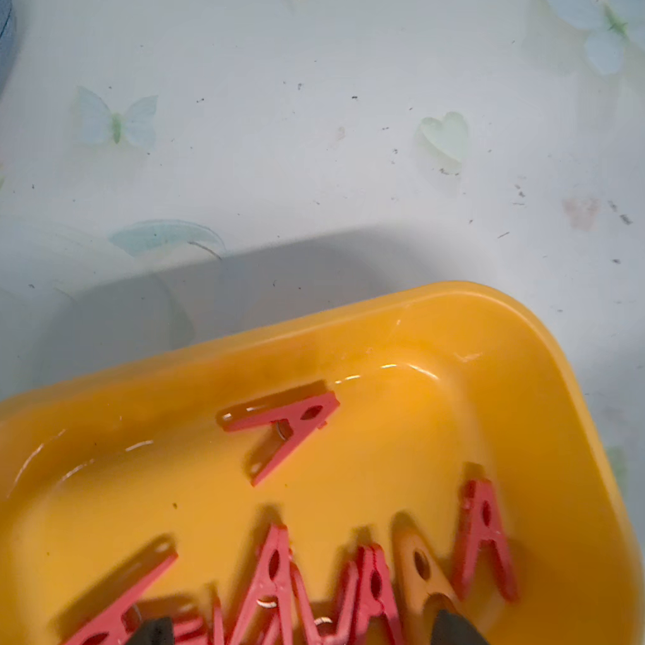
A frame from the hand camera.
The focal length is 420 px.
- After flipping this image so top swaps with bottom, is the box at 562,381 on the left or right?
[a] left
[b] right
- b
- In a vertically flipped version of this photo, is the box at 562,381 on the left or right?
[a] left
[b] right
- b
